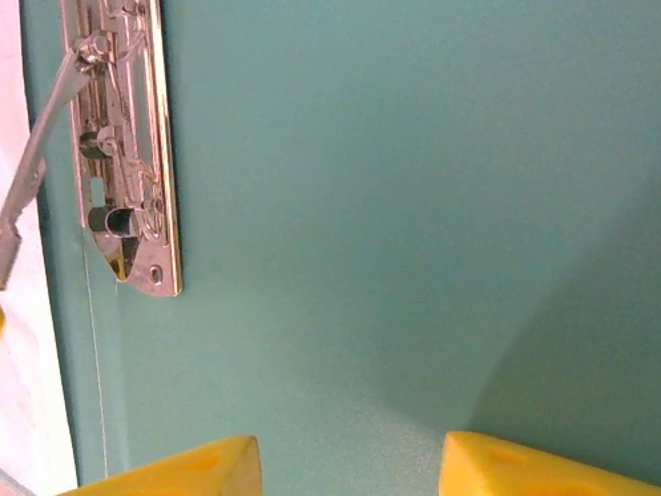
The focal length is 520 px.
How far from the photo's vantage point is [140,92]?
130mm

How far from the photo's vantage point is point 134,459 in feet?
0.537

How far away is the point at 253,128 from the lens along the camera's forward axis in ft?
0.368

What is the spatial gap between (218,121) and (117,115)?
35 millimetres

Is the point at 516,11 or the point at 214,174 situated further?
the point at 214,174

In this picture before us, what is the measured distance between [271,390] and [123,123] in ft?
0.256

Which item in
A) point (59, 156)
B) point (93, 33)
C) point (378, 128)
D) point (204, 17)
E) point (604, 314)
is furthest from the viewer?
point (59, 156)

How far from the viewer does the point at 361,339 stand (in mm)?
100

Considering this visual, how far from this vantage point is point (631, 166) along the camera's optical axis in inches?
2.65

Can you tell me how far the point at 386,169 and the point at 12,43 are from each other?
15.7 centimetres

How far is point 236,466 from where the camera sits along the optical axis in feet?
0.254

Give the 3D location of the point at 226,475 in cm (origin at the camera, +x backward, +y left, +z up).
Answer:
(-7.4, 1.5, -3.3)

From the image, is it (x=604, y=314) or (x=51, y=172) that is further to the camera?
(x=51, y=172)

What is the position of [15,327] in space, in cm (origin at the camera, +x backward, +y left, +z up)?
(-21.4, 12.8, -3.3)

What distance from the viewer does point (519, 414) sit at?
8.1 centimetres

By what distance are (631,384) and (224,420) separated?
0.313 ft

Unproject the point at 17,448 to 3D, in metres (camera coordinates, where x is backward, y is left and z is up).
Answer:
(-0.233, 0.140, -0.090)

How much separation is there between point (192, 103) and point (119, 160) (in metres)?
0.029

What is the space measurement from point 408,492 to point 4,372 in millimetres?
207

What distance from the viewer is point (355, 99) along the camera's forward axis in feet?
0.309

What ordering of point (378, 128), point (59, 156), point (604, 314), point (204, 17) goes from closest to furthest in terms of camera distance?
point (604, 314) → point (378, 128) → point (204, 17) → point (59, 156)

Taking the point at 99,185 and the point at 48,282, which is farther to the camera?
the point at 48,282

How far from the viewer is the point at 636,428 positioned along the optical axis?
70 millimetres
